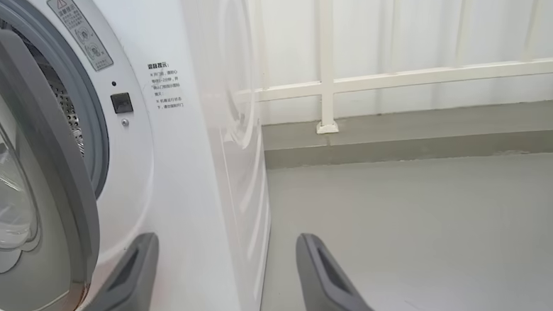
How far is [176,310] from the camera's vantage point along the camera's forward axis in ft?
1.60

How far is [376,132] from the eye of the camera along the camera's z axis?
4.190 ft

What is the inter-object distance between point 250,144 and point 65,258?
0.41 meters

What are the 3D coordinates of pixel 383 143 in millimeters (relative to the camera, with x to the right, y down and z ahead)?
(338, -33, 1215)

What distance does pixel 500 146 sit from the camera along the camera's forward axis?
1.20 m

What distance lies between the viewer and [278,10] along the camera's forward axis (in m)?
1.24

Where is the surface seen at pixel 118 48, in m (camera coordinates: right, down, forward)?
(-0.165, -0.112, 0.362)

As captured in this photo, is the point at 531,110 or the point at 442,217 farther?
the point at 531,110

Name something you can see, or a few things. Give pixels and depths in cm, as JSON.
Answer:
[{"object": "door", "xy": [45, 166], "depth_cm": 24.1}, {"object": "white railing", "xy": [400, 70], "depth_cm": 129.8}]

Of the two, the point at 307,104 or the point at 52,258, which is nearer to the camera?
the point at 52,258

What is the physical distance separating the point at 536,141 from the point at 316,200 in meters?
0.69

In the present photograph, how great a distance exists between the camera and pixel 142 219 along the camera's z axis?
1.409 feet

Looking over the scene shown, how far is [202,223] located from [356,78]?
1002 mm

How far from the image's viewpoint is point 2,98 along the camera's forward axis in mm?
220

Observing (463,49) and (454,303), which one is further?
(463,49)

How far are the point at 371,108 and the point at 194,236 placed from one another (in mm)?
1097

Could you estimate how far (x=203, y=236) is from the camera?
1.410ft

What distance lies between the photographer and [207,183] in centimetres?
40.0
